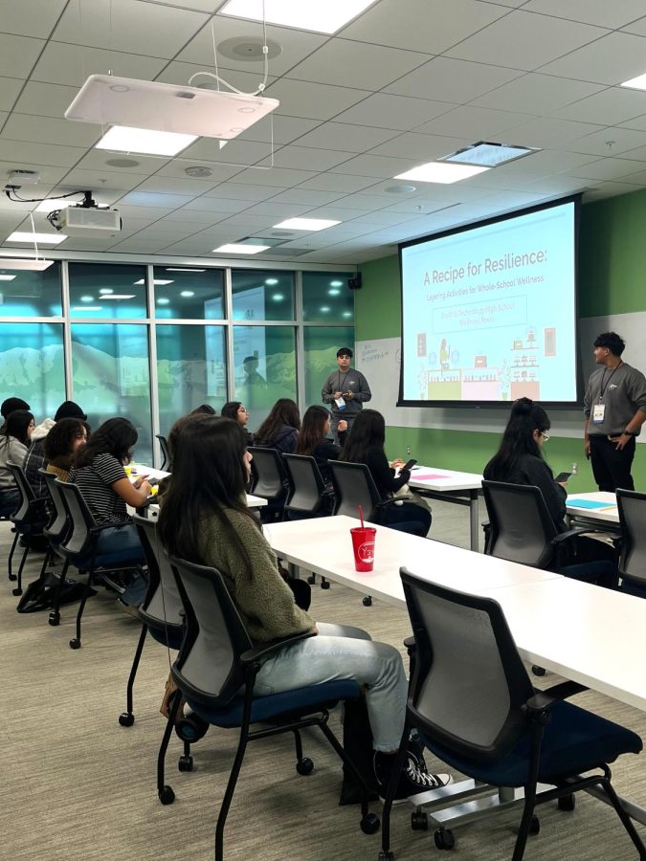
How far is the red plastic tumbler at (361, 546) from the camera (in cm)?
279.1
